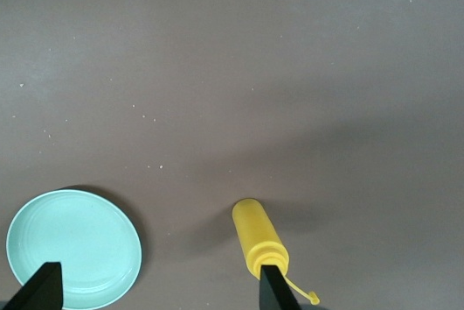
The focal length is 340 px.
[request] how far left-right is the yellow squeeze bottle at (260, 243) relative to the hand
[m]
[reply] 0.097 metres to the right.
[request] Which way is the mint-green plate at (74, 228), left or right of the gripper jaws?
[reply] Left.
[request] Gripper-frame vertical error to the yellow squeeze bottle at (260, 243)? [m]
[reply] 0.072 metres down.
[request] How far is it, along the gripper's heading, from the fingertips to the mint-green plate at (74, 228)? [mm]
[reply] 338 millimetres.
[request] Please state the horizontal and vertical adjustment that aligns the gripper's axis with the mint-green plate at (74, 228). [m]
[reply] 0.155 metres to the left; 0.103 metres down.
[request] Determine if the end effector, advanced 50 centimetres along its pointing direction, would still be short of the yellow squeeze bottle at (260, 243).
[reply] No.
